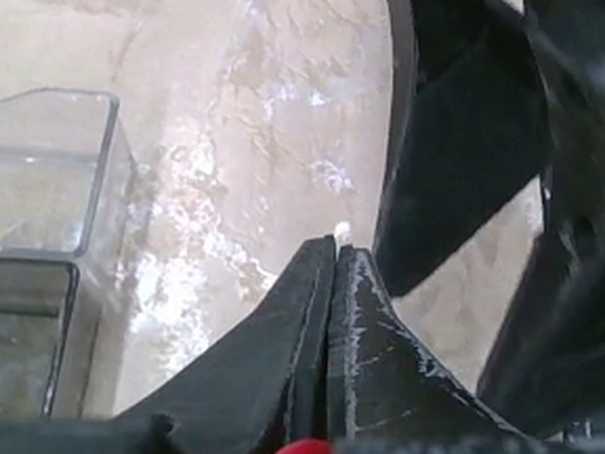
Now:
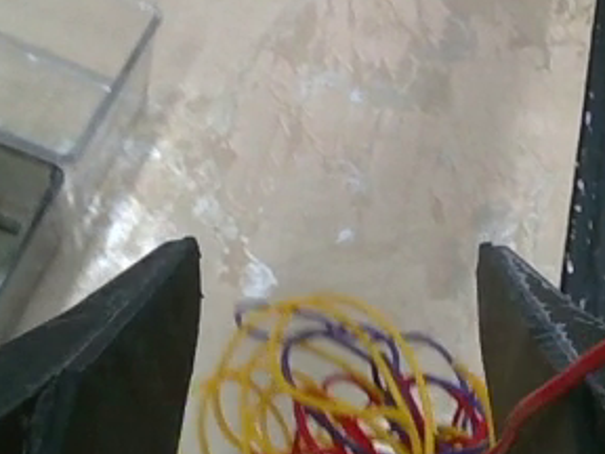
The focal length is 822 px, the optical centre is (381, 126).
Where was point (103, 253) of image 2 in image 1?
[140, 309]
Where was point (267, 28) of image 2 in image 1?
[221, 62]
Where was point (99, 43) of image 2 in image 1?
[80, 126]
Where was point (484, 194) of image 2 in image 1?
hidden
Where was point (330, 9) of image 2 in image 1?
[273, 25]
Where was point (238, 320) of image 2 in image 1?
hidden
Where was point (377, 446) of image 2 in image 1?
hidden
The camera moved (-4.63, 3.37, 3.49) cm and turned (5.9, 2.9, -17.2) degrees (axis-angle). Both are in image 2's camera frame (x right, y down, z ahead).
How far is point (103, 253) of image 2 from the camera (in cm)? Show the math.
Match in image 1: (140, 309)
Lens distortion: small
Without the rotation = (140, 309) rotated by (-5.9, -2.9, 17.2) degrees = (30, 313)
Shift in x = 30 - 103 = -73 px
Pixels from centre = 30 - 381 = -351 px
Depth = (focal length × move right - pixels from centre × move ahead) / shift = (822 × (-4.63) - (-351) × 3.49) / (-73) = (-3805.86 - (-1224.99)) / (-73) = -2580.87 / (-73) = 35.4 cm
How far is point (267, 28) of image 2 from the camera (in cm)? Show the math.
Match in image 1: (221, 62)
Lens distortion: small
Without the rotation = (221, 62) rotated by (-5.9, -2.9, 17.2) degrees = (193, 94)
Shift in x = 193 - 267 = -74 px
Pixels from centre = 193 - 381 = -188 px
Depth = (focal length × move right - pixels from centre × move ahead) / shift = (822 × (-4.63) - (-188) × 3.49) / (-74) = (-3805.86 - (-656.12)) / (-74) = -3149.74 / (-74) = 42.6 cm
